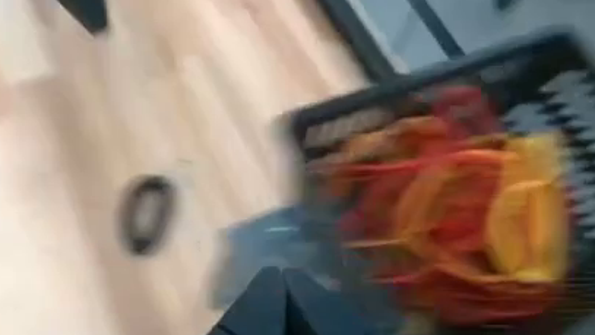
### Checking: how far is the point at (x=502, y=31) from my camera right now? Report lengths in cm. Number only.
184.7

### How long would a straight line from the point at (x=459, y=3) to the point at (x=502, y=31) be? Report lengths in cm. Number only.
18.3

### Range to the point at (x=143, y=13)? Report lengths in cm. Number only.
42.0

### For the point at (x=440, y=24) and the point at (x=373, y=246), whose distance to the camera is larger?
point at (x=440, y=24)

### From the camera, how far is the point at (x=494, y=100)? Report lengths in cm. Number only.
23.1

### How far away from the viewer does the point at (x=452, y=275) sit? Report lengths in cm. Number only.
19.8

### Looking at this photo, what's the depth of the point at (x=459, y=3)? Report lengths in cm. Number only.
186.5

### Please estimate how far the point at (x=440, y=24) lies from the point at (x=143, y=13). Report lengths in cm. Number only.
155.2

